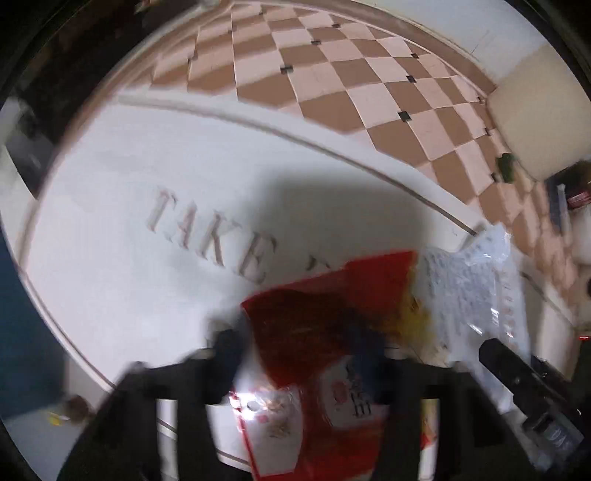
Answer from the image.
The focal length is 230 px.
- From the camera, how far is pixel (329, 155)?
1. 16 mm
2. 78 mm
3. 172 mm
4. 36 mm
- 3
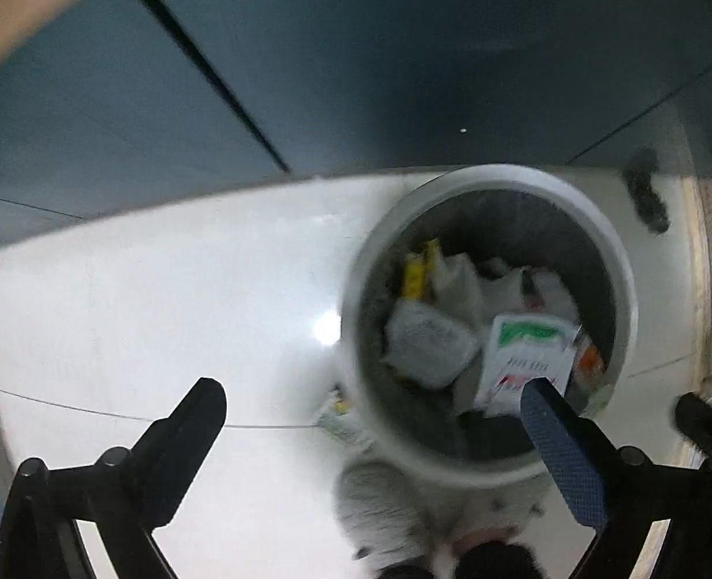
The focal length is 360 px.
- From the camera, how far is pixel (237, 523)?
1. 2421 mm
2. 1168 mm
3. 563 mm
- 3
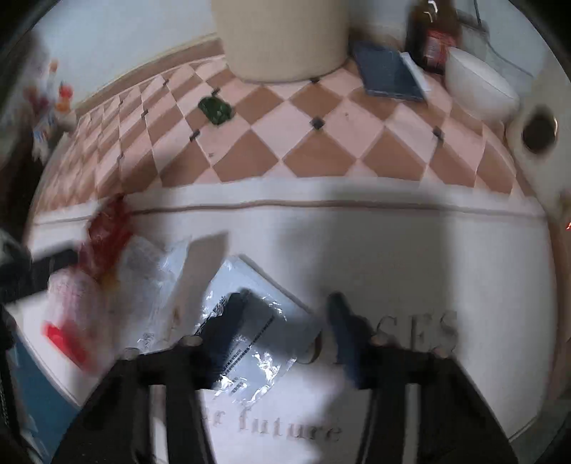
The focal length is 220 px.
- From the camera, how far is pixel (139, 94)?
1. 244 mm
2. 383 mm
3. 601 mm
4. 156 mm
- 1
